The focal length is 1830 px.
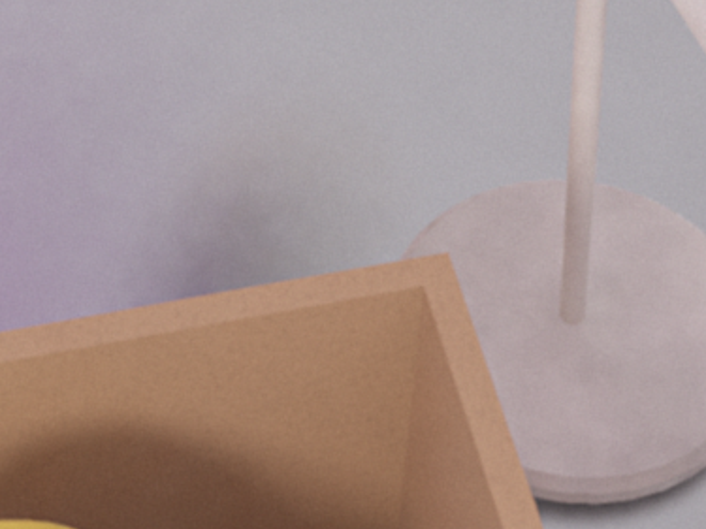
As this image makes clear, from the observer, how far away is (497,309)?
31.97 inches

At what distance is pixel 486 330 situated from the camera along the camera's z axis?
2.642 ft

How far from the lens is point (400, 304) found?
22.59 inches

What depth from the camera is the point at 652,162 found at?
2.918 ft

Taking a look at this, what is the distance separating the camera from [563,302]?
0.803 metres

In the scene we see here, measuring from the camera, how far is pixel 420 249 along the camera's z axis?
831 mm

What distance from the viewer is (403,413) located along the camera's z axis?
2.060 feet

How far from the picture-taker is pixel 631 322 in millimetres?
810

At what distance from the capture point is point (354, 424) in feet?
2.054

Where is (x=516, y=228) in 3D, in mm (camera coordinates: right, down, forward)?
(75, -16, 840)
